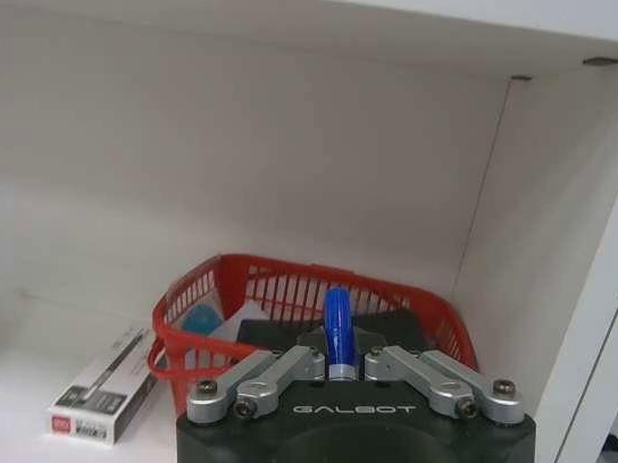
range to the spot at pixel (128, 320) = 53.4cm
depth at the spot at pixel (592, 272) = 20.3cm
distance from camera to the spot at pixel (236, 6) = 24.7cm
